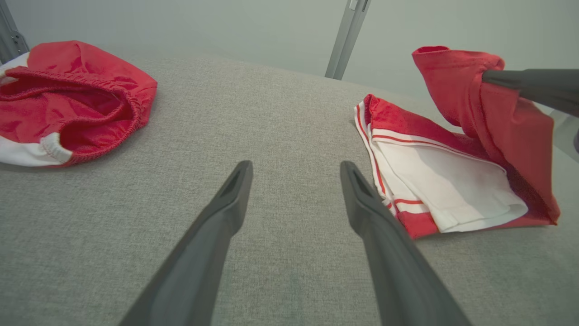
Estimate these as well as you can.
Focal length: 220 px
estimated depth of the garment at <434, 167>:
24.6 cm.
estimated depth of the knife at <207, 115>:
Not in view.
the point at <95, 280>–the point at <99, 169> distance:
9.0 cm.
